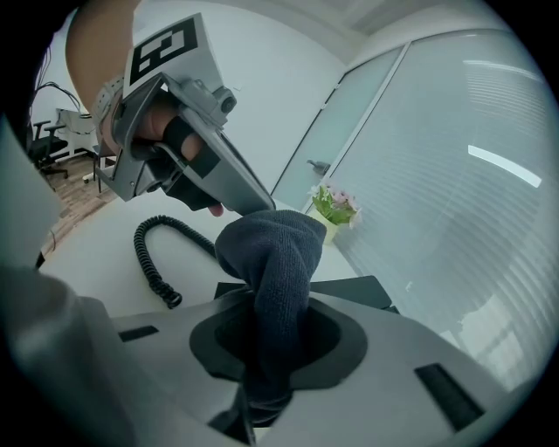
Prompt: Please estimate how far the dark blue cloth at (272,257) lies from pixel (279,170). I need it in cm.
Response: 157

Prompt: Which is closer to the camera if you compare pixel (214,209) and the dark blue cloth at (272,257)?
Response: dark blue cloth at (272,257)

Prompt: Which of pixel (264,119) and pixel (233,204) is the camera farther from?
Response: pixel (264,119)

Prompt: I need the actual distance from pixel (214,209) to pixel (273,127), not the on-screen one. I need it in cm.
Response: 150

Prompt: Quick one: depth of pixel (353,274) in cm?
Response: 36

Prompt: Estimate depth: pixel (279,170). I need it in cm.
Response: 151

